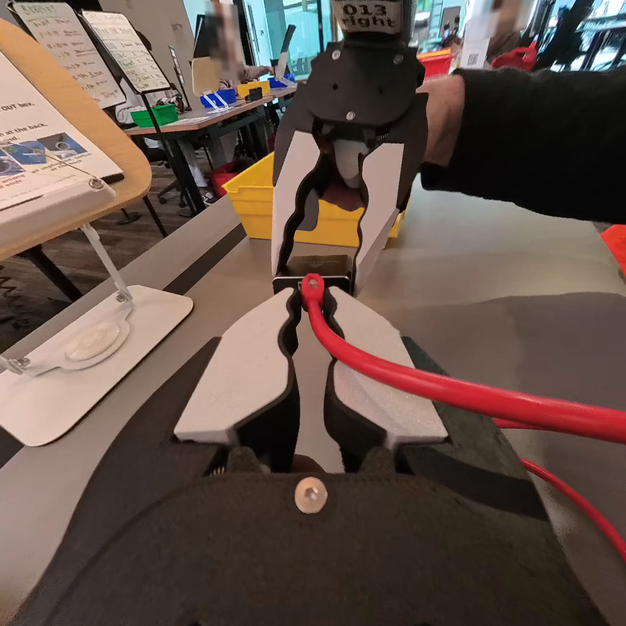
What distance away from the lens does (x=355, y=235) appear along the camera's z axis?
426 mm

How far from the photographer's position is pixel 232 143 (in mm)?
3063

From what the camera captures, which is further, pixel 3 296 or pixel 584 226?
pixel 3 296

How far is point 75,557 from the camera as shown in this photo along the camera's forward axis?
0.045 m

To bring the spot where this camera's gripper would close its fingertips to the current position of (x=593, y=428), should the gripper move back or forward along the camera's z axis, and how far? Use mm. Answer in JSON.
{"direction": "back", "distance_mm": 98}

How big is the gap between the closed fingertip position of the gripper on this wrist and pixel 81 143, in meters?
0.326

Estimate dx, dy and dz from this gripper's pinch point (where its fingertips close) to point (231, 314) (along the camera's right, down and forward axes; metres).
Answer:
(-0.113, 0.013, 0.221)

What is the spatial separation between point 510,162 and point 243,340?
284 mm

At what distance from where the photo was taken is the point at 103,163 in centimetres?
27.9

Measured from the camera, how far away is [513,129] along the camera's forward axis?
21.9 cm

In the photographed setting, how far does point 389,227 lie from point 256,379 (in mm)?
142

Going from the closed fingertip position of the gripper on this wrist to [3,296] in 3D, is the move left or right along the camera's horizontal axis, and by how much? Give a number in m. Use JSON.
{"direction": "left", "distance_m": 2.248}

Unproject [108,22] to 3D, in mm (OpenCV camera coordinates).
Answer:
(-963, -1372, 1239)

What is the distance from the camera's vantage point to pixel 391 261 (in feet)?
1.333

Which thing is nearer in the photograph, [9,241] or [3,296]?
[9,241]

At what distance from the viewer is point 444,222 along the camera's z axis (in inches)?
18.37

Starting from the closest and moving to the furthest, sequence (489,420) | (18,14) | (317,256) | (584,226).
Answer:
(489,420), (317,256), (584,226), (18,14)

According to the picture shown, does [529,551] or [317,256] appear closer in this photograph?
[529,551]

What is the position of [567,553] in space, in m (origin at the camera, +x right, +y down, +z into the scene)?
(0.160, 0.151, 0.165)

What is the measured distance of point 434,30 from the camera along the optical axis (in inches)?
158.12

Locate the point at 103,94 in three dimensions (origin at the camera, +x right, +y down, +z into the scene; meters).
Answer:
(-0.930, -0.971, 1.166)

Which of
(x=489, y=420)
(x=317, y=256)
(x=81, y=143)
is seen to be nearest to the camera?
(x=489, y=420)

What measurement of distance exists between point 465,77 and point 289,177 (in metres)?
0.174

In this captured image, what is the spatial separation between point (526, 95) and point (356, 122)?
15.6cm

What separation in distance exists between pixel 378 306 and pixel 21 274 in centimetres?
301.8

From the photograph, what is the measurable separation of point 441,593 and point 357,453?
3.4 centimetres

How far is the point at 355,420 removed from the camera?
0.066 meters
